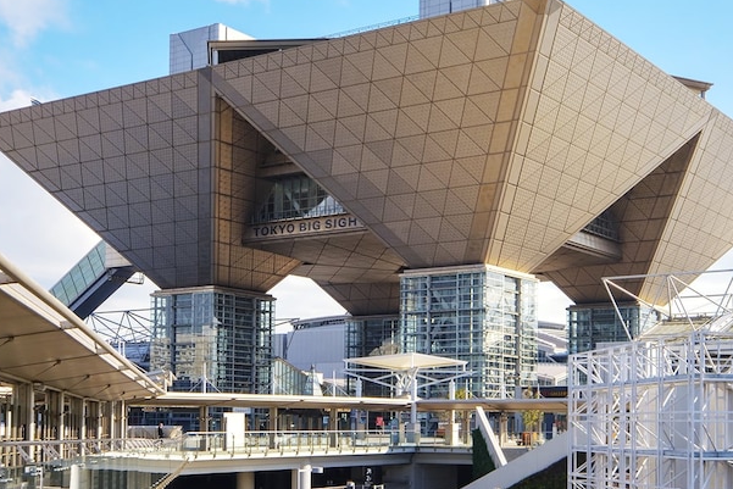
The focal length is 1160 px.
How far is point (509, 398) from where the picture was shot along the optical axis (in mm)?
63204

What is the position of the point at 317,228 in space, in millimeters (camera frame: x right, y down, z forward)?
(-2830, -918, 67436)

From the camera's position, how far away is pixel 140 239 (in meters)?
69.8

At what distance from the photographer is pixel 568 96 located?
55271mm

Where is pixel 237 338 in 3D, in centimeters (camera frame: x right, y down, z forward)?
(-814, 591, 7302)

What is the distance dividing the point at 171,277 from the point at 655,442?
48.4 metres

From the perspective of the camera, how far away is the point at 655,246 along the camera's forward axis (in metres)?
71.8

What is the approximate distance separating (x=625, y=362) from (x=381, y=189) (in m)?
33.7

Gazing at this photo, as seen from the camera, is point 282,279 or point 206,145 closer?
point 206,145

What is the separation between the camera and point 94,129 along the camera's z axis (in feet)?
213

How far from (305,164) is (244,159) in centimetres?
578

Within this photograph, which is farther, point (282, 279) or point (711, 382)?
point (282, 279)

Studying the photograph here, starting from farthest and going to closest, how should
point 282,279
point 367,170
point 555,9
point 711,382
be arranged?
point 282,279 > point 367,170 > point 555,9 > point 711,382

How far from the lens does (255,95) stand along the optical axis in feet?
196

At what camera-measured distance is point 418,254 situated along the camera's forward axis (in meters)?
63.5

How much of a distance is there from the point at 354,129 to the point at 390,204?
4.80 metres

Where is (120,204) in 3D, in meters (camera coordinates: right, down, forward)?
(-14.44, -2.36, 68.21)

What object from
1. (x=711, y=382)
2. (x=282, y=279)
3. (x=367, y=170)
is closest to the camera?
(x=711, y=382)

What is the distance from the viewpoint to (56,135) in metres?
66.3

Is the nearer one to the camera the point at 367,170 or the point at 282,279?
the point at 367,170

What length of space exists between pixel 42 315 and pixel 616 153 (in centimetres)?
5004

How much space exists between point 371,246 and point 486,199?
13.4 metres

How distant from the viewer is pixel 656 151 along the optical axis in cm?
6282
